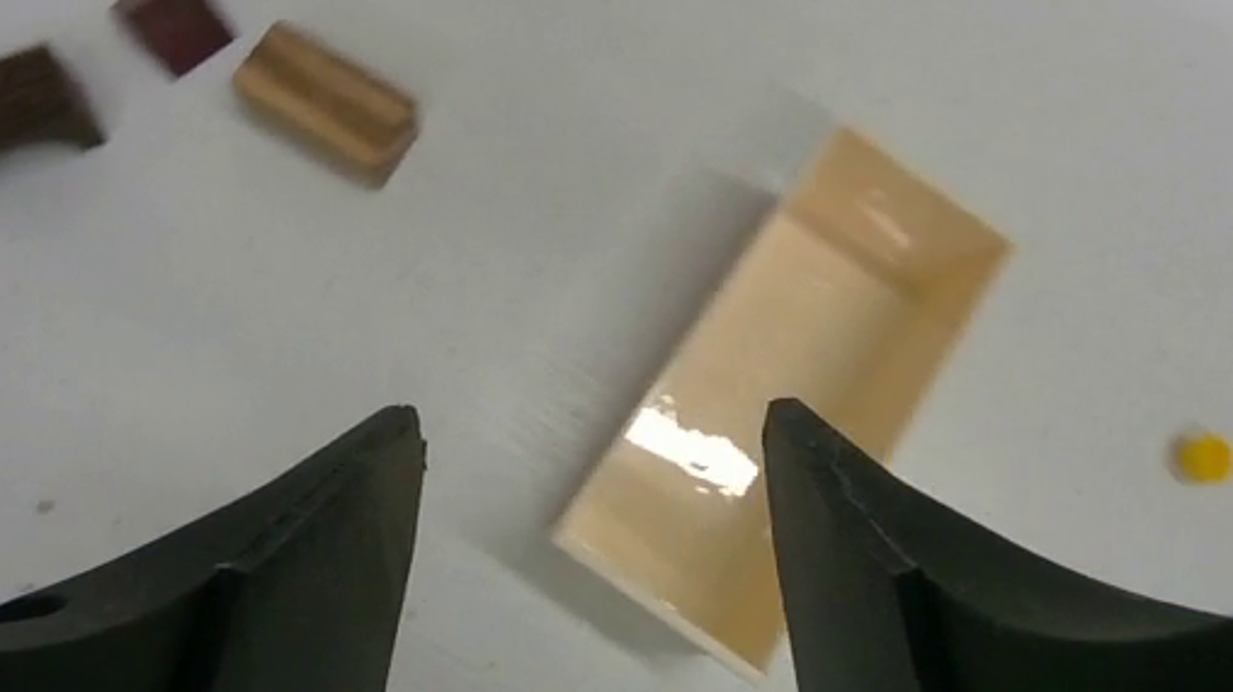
Loading items starting from the right side of the image, is the tiny yellow bead located at <1205, 455> loaded after or before the dark reddish-brown cube located at <171, 18>? before
To move the view from the dark reddish-brown cube located at <171, 18> over to the tiny yellow bead located at <1205, 455>, should the frame pan right or left? right
